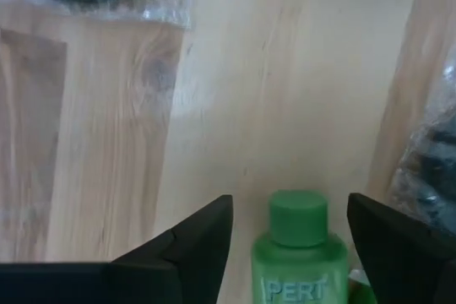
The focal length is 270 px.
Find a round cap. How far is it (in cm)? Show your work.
Pixel: (297, 206)
Opposite edges: (270, 218), (327, 218)
Size in the image = 327 - 270 = 57 px
Actual size ≈ 2.1 cm
Depth = focal length · actual size / size in the image = 270 · 2.1 / 57 = 9.9 cm
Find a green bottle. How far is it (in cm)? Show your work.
Pixel: (299, 254)
Opposite edges: (253, 247), (344, 247)
Size in the image = 344 - 253 = 91 px
Actual size ≈ 3.4 cm
Depth = focal length · actual size / size in the image = 270 · 3.4 / 91 = 10.1 cm
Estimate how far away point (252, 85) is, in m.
0.113
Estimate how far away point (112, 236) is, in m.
0.119
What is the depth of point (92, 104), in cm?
11.0
